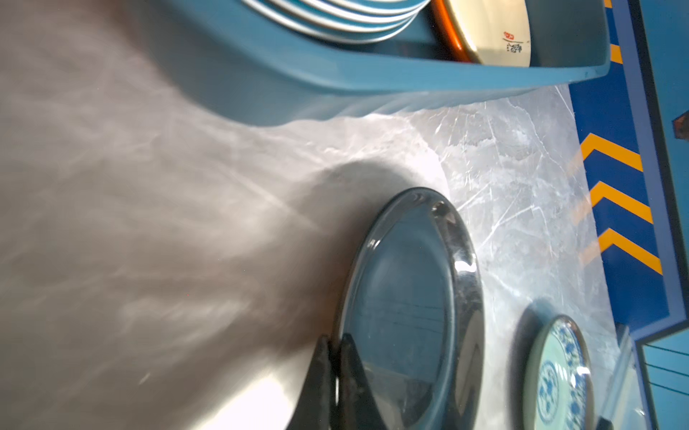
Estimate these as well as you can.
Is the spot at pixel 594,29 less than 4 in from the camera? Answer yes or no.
no
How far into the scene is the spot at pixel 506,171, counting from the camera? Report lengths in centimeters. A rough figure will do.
Approximately 25 cm.
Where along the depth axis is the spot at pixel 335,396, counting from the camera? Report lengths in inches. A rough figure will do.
About 3 in.
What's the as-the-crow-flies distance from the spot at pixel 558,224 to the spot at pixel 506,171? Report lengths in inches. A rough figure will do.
Best guess: 5 in.
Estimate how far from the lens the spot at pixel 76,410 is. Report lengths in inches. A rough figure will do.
I'd estimate 3 in.
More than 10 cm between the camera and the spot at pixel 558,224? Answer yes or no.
yes
